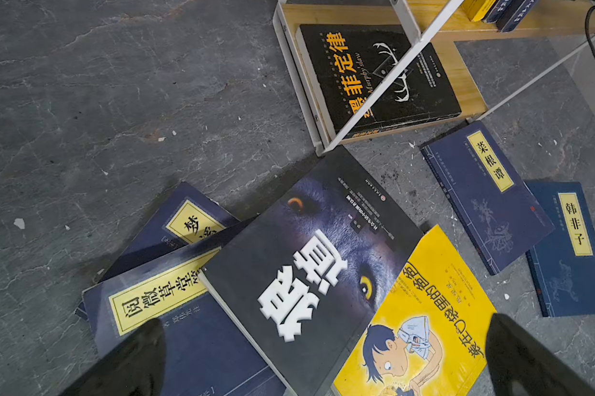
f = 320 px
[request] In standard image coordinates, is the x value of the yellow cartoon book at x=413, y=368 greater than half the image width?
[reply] Yes.
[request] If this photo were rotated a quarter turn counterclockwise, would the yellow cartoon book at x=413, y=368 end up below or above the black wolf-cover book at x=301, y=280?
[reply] Above.
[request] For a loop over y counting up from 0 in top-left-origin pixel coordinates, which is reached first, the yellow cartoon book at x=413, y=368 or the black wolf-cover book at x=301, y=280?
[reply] The black wolf-cover book.
